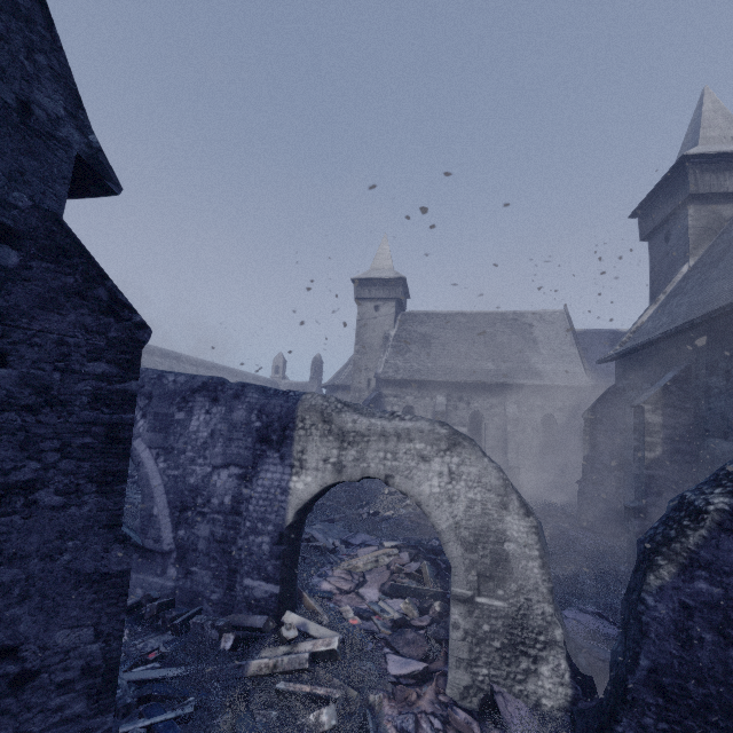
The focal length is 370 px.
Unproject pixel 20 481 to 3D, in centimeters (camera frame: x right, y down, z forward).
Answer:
(-386, 128, 408)

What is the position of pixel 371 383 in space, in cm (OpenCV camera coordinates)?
(39, 127, 2795)

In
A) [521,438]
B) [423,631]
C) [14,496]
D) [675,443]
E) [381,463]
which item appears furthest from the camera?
[521,438]

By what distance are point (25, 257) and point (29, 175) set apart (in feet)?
3.23

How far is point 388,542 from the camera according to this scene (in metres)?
10.8

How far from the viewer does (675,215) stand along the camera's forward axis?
15758mm

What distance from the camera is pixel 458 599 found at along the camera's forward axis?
212 inches

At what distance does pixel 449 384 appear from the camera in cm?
2430

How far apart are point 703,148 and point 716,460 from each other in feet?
45.2

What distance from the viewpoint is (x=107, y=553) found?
450 cm

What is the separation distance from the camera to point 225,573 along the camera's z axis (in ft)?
22.0

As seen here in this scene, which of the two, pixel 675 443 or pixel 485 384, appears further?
pixel 485 384

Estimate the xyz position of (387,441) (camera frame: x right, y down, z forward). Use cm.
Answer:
(36, 127, 619)

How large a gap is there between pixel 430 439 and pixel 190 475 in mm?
4745

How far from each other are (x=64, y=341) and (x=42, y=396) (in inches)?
26.7

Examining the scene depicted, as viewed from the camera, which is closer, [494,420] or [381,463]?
[381,463]

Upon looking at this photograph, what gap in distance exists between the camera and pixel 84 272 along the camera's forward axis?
4.55m

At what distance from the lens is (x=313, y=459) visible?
21.5 feet

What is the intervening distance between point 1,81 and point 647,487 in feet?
48.2

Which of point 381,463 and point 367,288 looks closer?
point 381,463

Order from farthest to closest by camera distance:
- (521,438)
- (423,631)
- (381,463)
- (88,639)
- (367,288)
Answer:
(367,288)
(521,438)
(423,631)
(381,463)
(88,639)

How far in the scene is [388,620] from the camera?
743 cm

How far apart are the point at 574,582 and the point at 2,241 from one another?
12599mm
